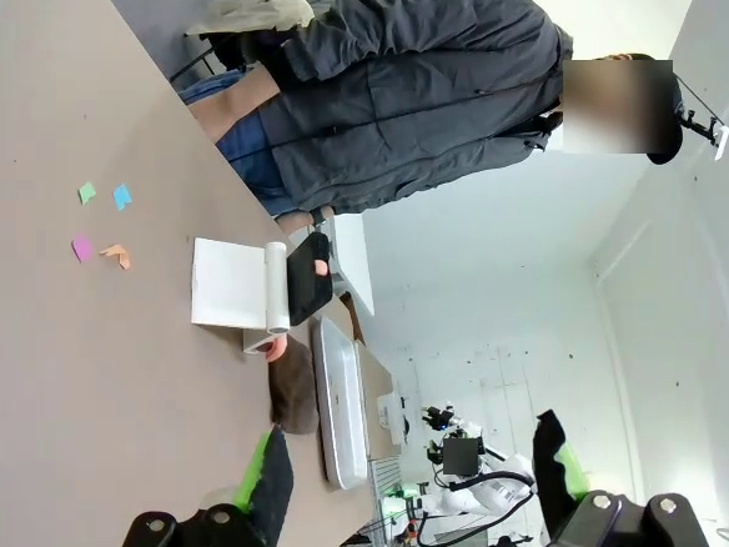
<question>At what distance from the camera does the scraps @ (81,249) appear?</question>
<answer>30.6 centimetres</answer>
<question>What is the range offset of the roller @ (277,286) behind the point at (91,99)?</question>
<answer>18.1 centimetres</answer>
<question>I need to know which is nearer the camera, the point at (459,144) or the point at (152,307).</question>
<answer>the point at (152,307)</answer>
